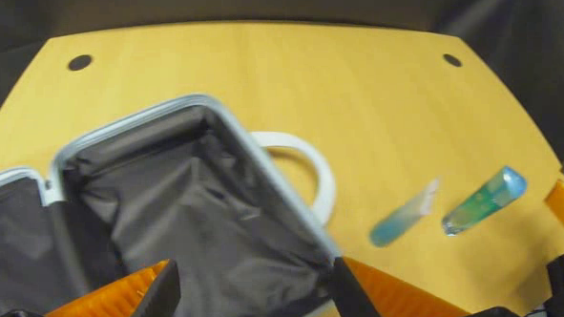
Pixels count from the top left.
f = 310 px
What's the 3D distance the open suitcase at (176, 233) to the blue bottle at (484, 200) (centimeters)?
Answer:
34.5 cm
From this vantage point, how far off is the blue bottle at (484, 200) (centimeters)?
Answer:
28.7 cm
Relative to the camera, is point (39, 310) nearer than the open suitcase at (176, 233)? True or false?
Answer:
true
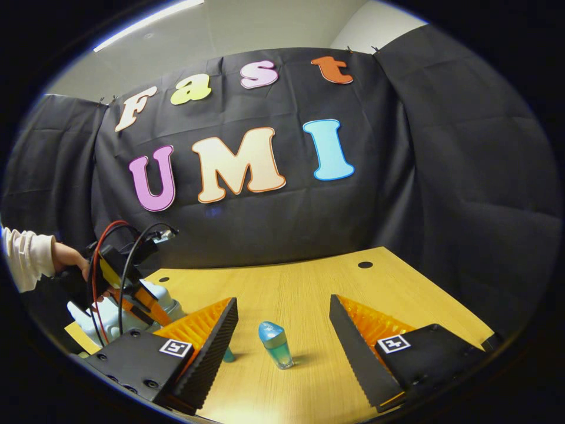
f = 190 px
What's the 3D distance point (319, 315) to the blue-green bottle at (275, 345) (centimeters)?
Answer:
24.1 cm
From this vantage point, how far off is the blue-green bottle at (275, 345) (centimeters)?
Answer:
19.8 cm
